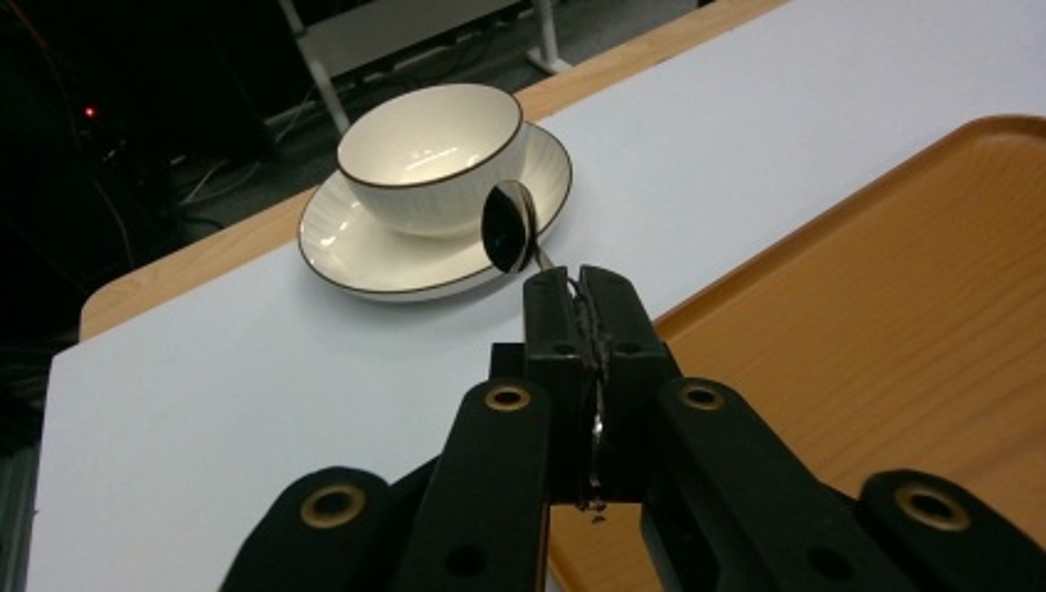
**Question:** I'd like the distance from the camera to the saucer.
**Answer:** From the lens, the saucer is about 13.4 in away.

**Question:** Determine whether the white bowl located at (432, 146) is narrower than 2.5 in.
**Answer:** No.

